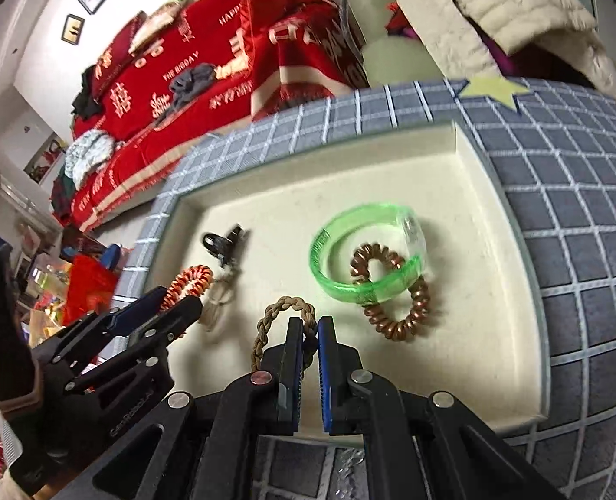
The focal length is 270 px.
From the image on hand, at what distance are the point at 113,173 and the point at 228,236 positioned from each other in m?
1.58

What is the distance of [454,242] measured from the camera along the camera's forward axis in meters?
0.16

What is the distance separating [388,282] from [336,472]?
4.51 inches

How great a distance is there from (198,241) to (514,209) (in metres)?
0.29

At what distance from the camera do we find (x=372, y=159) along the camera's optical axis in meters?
0.21

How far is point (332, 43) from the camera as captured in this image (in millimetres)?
709

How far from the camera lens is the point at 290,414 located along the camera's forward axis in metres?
0.06

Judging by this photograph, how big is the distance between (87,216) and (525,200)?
2.38 metres

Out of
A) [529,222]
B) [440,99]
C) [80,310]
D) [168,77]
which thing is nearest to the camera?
[529,222]

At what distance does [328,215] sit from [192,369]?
0.17 meters

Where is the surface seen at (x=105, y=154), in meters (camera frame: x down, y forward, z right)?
(-0.736, 1.478, -1.515)

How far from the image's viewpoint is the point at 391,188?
200 mm

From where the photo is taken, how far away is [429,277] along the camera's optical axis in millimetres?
152

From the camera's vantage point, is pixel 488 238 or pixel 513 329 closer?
pixel 513 329

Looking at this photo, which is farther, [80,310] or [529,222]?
[80,310]

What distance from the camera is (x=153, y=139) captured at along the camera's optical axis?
3.518 ft

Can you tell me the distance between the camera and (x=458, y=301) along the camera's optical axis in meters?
0.14

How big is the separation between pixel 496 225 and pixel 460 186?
0.05 metres

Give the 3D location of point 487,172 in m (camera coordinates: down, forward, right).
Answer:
(-0.051, 0.139, 0.116)

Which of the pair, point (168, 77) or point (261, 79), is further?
point (168, 77)

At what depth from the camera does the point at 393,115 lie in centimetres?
25.4

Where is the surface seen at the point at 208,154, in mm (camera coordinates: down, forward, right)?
(-151, 379, -156)

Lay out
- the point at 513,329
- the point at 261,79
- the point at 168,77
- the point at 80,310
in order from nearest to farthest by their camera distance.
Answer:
the point at 513,329 < the point at 80,310 < the point at 261,79 < the point at 168,77
